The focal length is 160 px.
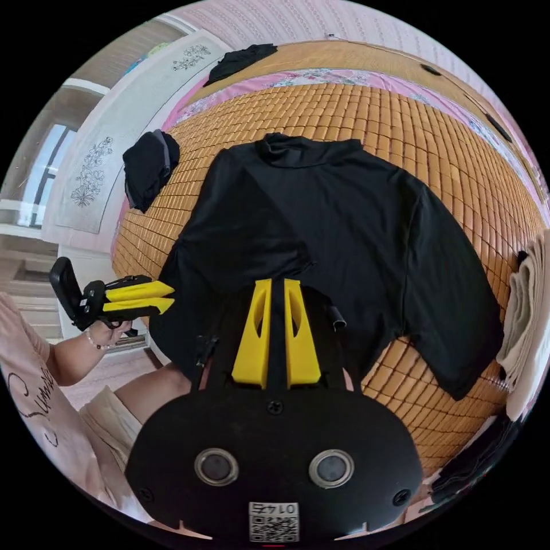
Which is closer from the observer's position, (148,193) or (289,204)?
(289,204)

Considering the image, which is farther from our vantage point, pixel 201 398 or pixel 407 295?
pixel 407 295

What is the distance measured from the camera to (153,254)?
1.481 feet

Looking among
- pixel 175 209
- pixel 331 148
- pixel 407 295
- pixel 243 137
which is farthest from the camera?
pixel 175 209

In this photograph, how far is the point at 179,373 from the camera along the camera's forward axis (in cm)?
44.4

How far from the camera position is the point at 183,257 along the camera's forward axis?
34.6 cm

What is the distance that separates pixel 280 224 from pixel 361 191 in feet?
0.514

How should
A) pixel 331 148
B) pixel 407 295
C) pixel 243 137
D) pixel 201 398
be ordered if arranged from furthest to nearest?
pixel 243 137 → pixel 331 148 → pixel 407 295 → pixel 201 398

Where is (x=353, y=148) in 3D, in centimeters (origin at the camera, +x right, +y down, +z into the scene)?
(14.9, -24.6, 21.7)

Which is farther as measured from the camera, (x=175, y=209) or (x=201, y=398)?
(x=175, y=209)

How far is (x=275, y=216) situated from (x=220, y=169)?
0.211 m

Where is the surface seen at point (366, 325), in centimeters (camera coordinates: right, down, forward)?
(14.0, 6.8, 21.4)

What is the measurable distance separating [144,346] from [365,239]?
7.366 feet

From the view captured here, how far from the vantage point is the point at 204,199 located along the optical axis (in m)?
0.342

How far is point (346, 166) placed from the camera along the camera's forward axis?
0.767ft

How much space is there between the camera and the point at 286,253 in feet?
0.876

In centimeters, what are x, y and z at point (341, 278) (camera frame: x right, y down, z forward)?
(10.3, -0.2, 23.3)

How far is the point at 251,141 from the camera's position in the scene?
0.326 metres

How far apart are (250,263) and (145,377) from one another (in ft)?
1.716

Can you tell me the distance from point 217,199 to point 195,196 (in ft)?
0.338

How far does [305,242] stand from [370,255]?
10.7cm

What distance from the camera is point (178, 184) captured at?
0.427 meters

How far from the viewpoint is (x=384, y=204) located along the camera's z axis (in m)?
0.210
